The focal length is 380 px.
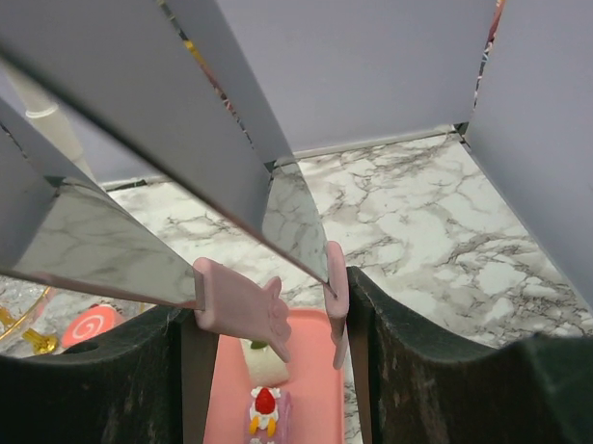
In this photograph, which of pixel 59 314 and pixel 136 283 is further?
pixel 59 314

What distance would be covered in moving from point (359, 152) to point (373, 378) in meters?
0.543

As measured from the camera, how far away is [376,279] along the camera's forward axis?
0.444 m

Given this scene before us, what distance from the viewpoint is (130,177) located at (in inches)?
23.88

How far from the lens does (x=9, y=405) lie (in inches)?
1.64

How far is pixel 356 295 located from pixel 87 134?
56.4 centimetres

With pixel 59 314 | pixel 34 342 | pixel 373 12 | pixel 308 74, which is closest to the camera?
pixel 34 342

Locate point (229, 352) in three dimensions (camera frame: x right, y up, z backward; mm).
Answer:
(-71, -138, -397)

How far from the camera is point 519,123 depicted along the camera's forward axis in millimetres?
518

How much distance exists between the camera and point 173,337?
3.37 inches

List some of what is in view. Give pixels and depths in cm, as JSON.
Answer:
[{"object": "strawberry-topped cake", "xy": [265, 417], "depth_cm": 30.5}]

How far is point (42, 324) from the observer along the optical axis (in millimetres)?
436

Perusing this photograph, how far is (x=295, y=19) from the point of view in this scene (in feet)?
1.592

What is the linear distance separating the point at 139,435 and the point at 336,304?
0.068 metres

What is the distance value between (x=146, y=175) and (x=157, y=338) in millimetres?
573

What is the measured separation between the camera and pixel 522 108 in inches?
19.95

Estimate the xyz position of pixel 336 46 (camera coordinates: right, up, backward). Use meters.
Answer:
(0.056, 0.241, -0.519)

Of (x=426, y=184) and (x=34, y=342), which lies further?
(x=426, y=184)
